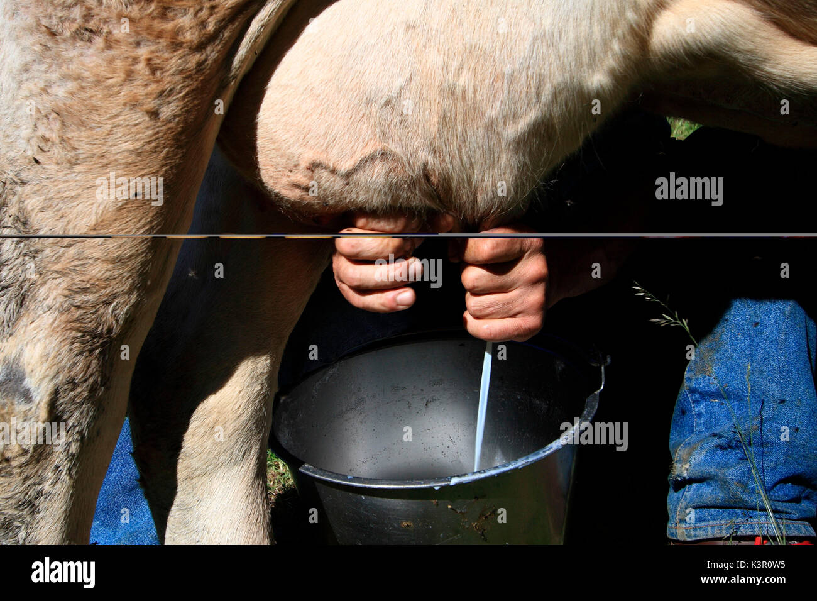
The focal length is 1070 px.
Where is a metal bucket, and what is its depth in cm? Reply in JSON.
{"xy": [427, 435], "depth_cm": 100.4}
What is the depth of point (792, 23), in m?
0.636
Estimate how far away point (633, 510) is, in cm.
93.9
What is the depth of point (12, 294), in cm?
64.4
